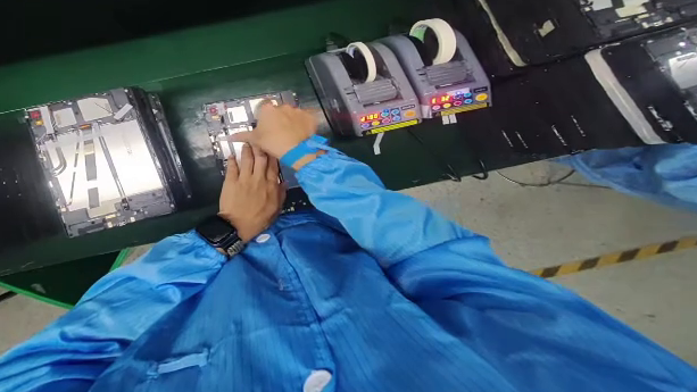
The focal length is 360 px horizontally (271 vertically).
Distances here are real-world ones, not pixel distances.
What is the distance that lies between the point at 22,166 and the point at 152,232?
29.0 cm

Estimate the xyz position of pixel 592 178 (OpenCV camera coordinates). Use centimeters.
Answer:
(68.6, -9.5, 132.1)

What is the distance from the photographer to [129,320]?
1.137 ft

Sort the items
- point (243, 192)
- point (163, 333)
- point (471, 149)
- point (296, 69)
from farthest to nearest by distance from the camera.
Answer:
point (471, 149)
point (296, 69)
point (243, 192)
point (163, 333)

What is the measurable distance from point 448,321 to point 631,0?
20.41 inches

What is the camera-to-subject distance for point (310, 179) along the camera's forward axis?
1.388 feet

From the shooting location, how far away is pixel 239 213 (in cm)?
45.6

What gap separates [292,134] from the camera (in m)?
0.425

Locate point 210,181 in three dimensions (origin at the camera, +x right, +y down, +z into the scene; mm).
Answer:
(-250, -27, 642)

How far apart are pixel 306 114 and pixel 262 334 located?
0.316 m

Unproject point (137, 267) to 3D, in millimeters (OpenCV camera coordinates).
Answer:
(-227, 108, 382)

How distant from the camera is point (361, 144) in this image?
680 millimetres

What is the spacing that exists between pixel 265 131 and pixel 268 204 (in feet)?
0.426

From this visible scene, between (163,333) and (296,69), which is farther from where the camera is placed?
(296,69)

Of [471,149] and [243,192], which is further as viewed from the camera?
[471,149]

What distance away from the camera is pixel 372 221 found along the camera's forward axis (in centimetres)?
42.9

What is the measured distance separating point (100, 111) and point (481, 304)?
0.493 metres

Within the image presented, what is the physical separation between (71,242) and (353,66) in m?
0.639

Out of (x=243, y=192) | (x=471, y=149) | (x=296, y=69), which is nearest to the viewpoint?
(x=243, y=192)

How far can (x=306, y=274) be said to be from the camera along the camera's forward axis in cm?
36.2

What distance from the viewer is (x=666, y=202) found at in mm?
1140

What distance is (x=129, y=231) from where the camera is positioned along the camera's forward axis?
62.3cm
